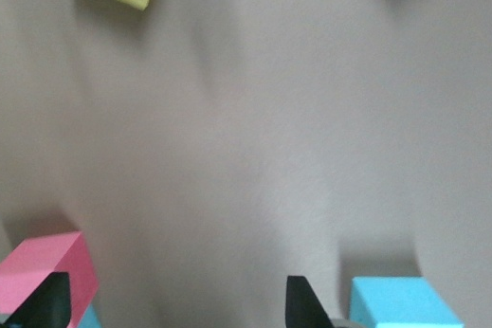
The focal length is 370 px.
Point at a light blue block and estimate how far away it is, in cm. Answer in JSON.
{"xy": [404, 312], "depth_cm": 28.1}
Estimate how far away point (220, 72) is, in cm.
28.5
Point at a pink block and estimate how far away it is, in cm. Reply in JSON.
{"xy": [40, 256], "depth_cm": 30.8}
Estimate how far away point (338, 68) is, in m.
0.28
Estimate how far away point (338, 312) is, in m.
0.34
